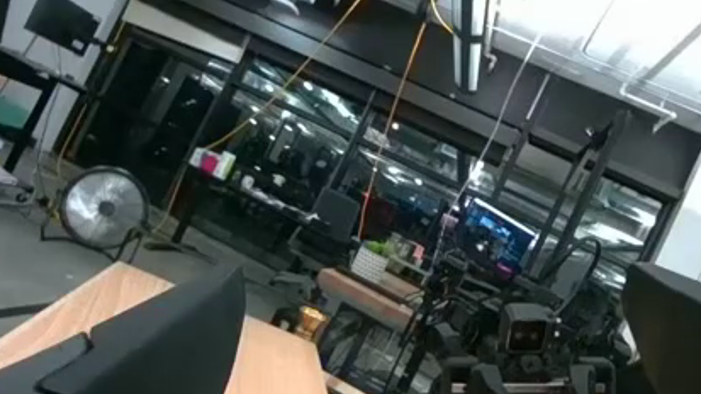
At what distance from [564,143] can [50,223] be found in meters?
4.121

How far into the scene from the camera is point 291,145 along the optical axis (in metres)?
5.066

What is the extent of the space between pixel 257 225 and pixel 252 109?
1063 millimetres

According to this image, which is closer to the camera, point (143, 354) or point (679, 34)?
point (143, 354)

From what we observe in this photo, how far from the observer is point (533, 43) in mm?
4609

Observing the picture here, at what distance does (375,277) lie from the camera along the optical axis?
2.463 metres

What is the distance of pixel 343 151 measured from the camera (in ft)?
16.454

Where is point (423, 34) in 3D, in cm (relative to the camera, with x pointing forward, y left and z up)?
(523.4, -70.6, 155.2)

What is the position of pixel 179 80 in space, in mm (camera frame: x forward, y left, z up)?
(5169, 1566, 1068)

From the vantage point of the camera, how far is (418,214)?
4.809m

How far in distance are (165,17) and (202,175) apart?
5.438ft

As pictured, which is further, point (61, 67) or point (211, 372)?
point (61, 67)

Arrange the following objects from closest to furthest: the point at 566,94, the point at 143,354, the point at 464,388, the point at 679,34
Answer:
1. the point at 143,354
2. the point at 464,388
3. the point at 679,34
4. the point at 566,94

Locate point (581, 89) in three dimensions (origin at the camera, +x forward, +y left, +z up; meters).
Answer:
(4.908, -2.125, 0.991)

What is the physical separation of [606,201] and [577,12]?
1568 mm

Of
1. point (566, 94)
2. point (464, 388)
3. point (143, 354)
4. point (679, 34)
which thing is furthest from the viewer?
point (566, 94)

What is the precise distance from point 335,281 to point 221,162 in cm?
284.0

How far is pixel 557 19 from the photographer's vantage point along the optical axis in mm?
4169

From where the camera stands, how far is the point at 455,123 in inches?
196.38

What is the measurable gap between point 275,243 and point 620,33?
3.317 meters

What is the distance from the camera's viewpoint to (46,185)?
14.271ft

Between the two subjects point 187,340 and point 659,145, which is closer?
point 187,340

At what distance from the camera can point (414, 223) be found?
4.782 m
